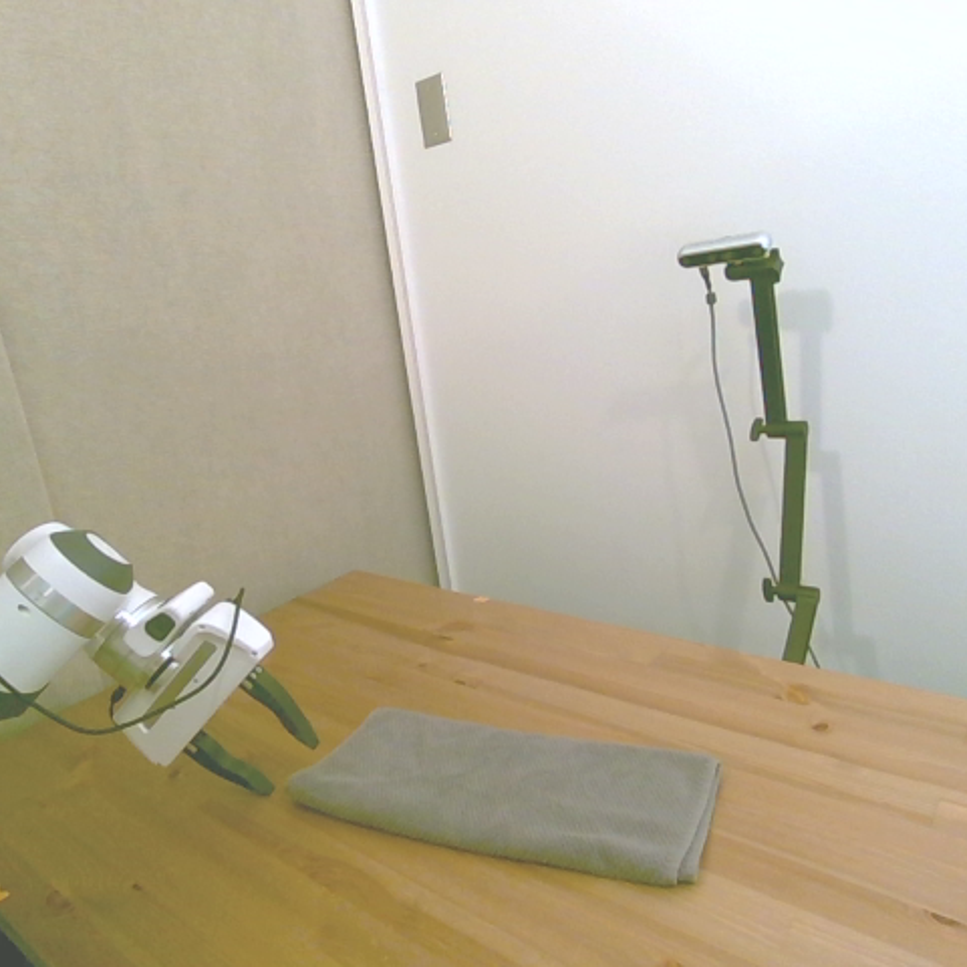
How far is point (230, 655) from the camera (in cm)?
77.9
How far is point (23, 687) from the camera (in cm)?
68.7
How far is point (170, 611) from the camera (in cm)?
76.2
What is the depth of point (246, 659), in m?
0.777
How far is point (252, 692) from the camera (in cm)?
79.4
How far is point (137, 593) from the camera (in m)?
0.803
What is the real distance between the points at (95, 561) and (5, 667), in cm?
11.1
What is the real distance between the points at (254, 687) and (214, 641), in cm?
6.2
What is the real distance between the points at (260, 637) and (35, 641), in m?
0.196
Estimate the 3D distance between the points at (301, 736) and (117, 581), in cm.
23.5
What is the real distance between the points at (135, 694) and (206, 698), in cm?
8.0
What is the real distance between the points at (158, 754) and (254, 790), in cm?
10.8
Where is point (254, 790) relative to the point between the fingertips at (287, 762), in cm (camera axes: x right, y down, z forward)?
-3.5, 3.1, 0.4
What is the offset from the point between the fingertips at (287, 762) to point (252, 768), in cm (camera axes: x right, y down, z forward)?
-4.1, 1.3, 1.9
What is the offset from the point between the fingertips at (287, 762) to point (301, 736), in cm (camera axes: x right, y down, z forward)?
2.0, -3.6, -2.7
